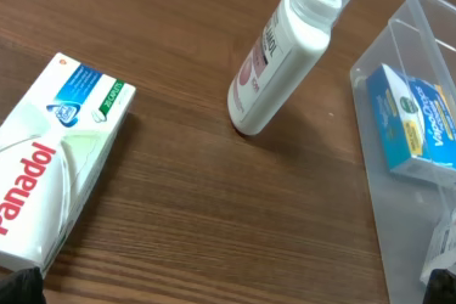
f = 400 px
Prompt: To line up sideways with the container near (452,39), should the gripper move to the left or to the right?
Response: right

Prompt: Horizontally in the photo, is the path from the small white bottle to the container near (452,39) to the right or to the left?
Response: right

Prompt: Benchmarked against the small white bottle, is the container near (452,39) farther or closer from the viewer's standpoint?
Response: farther

